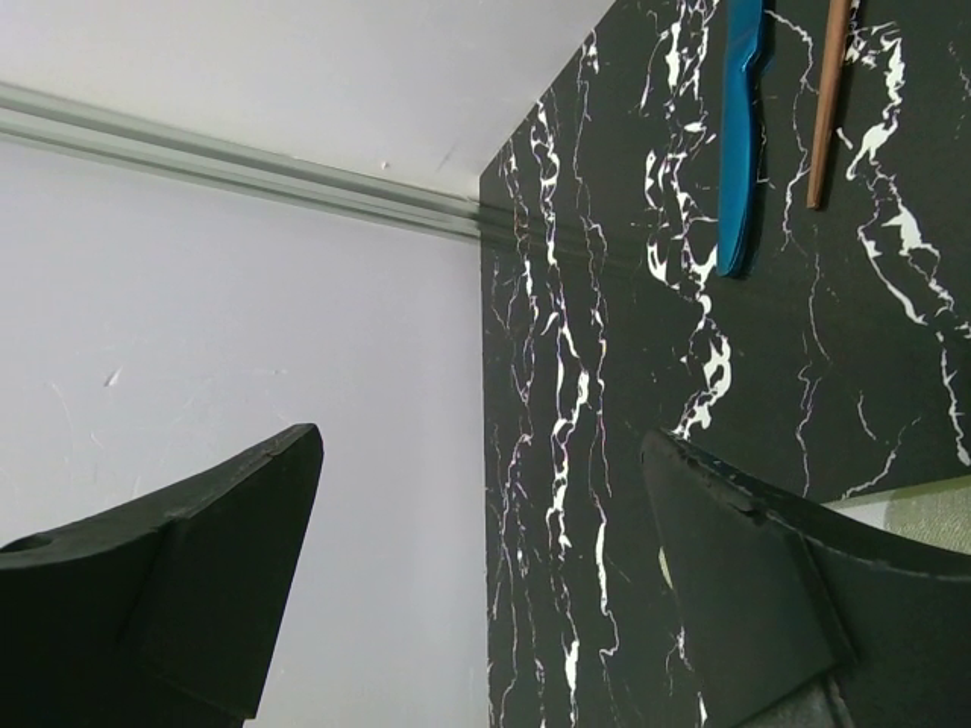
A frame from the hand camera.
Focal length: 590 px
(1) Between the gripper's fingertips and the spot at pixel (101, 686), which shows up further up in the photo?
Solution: the gripper's fingertips
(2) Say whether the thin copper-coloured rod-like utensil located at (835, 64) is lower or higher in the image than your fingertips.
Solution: higher
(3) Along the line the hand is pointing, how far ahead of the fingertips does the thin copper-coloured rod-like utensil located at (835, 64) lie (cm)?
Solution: 15.5 cm
